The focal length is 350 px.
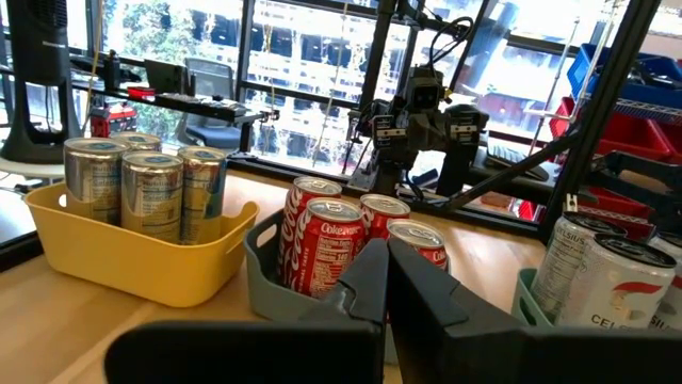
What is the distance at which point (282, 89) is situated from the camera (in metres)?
3.424

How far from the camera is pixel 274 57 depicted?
336.3cm

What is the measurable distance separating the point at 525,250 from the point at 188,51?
141.18 inches

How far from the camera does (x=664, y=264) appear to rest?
265 mm

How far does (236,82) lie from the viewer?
3.435m

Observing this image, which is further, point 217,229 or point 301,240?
point 217,229

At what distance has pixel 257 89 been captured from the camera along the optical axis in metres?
3.445

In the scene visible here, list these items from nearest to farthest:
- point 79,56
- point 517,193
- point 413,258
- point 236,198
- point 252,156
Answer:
1. point 413,258
2. point 236,198
3. point 252,156
4. point 517,193
5. point 79,56

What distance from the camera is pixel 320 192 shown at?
0.367m

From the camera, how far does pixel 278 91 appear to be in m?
3.438

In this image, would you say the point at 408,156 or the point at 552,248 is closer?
the point at 552,248

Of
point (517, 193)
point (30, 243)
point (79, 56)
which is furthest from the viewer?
point (79, 56)

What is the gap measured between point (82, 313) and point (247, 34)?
348.7cm

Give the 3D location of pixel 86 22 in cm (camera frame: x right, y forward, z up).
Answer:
(-212.2, 281.4, 142.5)

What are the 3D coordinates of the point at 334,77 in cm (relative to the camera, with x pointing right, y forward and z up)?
(-9.6, 333.6, 114.6)

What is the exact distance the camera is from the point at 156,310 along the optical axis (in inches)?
13.18

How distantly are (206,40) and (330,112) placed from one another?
1377 mm

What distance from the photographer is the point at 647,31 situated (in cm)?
57.2

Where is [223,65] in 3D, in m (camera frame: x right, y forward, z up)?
(-1.169, 3.325, 1.260)

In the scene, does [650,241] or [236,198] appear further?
[236,198]

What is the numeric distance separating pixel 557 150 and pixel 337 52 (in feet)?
9.661

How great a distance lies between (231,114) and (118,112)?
2412mm

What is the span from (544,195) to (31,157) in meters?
1.687
